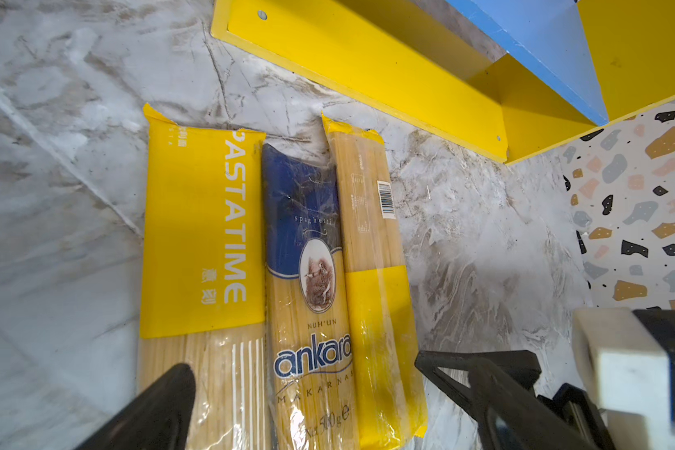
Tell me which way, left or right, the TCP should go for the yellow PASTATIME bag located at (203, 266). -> Left.
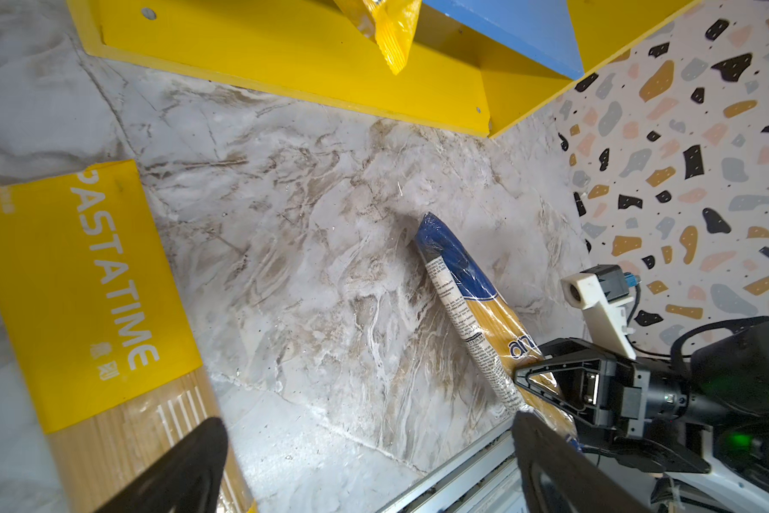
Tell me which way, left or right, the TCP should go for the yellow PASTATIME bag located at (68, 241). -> Left.
